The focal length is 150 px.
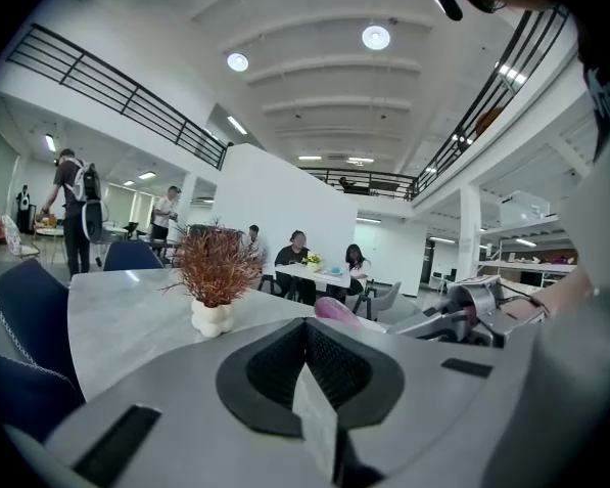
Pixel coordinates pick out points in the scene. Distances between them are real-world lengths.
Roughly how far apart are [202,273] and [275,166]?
3.75 m

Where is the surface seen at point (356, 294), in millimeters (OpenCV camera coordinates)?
(684, 670, 1959)

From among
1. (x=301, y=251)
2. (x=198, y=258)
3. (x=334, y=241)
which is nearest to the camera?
(x=198, y=258)

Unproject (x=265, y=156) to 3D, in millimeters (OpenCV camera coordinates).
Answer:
(-1005, -2243, 3541)

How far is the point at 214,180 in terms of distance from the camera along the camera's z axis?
3628 millimetres

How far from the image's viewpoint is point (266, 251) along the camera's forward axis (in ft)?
10.34

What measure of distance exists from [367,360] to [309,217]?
124.41 inches

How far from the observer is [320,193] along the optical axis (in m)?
3.22

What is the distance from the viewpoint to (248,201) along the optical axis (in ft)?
11.14

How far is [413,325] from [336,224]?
3.04 metres

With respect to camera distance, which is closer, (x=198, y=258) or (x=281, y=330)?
(x=281, y=330)

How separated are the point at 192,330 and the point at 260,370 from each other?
14.70 inches

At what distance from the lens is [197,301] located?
11.80 inches

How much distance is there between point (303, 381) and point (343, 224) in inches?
119.74

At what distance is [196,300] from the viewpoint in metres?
0.30

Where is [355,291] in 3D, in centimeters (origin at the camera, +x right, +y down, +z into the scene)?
(67.0, 62.9, 196.7)

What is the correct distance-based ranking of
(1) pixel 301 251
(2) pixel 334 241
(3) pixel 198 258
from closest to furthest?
(3) pixel 198 258
(1) pixel 301 251
(2) pixel 334 241

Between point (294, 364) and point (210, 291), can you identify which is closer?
point (294, 364)

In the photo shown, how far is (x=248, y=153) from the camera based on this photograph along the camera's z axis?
363.2 cm

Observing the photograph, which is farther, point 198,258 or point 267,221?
point 267,221

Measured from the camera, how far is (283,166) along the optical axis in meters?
3.42

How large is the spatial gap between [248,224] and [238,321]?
10.361ft

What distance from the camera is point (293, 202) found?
3.24 m
